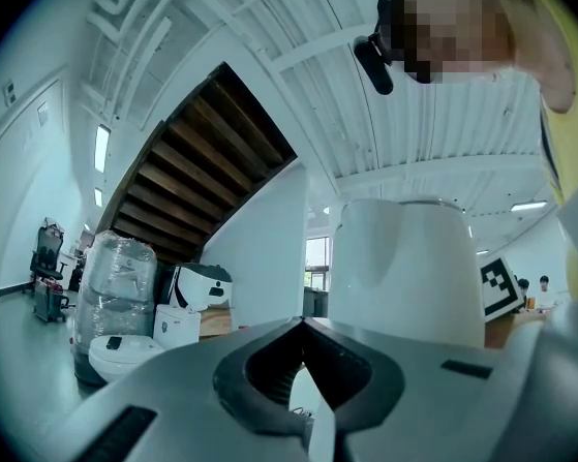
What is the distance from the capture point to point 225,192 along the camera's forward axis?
6.293ft

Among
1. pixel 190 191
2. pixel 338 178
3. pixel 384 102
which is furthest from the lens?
pixel 338 178

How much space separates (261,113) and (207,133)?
594 millimetres

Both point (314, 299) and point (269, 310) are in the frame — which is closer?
point (269, 310)

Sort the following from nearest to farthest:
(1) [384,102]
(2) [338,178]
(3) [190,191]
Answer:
(1) [384,102], (3) [190,191], (2) [338,178]

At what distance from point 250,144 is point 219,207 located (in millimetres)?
933

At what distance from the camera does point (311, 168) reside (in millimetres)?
1890

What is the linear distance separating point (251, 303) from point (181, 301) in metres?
0.66

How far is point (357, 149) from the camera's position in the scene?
1774mm

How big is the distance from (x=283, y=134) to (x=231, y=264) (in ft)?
5.26

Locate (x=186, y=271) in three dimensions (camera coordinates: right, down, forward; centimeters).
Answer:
(-94.9, 36.1, 128.8)

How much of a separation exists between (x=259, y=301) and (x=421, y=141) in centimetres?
267.7

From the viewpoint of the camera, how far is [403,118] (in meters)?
1.25

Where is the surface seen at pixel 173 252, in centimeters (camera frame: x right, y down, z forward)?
(-179.3, 31.6, 212.2)

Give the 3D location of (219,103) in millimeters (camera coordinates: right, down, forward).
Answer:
(-686, -1233, 1230)

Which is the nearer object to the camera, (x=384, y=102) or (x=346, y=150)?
(x=384, y=102)

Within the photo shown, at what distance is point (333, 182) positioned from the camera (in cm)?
207.1

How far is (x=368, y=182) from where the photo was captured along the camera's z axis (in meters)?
2.00

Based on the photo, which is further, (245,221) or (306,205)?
(245,221)

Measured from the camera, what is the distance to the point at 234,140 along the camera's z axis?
4.963 feet

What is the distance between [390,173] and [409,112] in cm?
85.3

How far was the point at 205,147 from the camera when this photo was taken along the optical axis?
4.765 feet

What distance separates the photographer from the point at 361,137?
1618 millimetres
